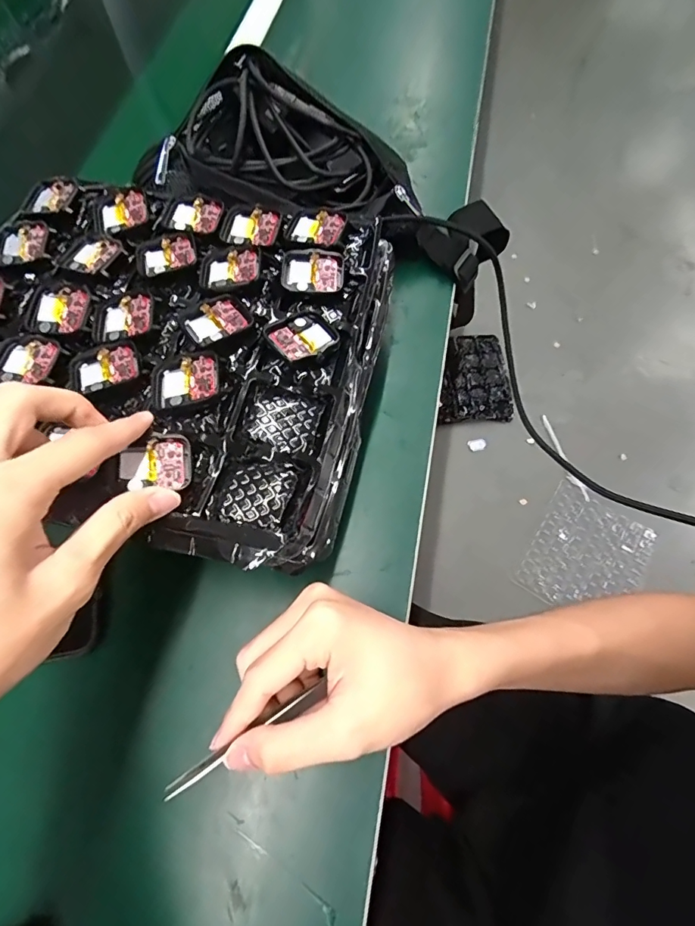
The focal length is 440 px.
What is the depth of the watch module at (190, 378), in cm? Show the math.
Edge pixels: (152, 383), (220, 382)
True size ≈ 4.1 cm
Size in pixels = √((220 - 152)² + (383 - 382)²) = 68 px
Distance from the camera = focal length · true size / size in pixels = 440 · 4.1 / 68 = 26.5 cm
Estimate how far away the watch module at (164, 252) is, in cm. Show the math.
Edge pixels: (138, 261), (196, 246)
True size ≈ 4.3 cm
Size in pixels = √((196 - 138)² + (261 - 246)²) = 60 px
Distance from the camera = focal length · true size / size in pixels = 440 · 4.3 / 60 = 31.5 cm
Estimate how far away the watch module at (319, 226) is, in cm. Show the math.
Edge pixels: (290, 223), (343, 232)
True size ≈ 3.9 cm
Size in pixels = √((343 - 290)² + (232 - 223)²) = 54 px
Distance from the camera = focal length · true size / size in pixels = 440 · 3.9 / 54 = 31.8 cm
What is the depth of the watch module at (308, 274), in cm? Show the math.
Edge pixels: (281, 272), (344, 272)
True size ≈ 4.4 cm
Size in pixels = 344 - 281 = 63 px
Distance from the camera = focal length · true size / size in pixels = 440 · 4.4 / 63 = 30.7 cm
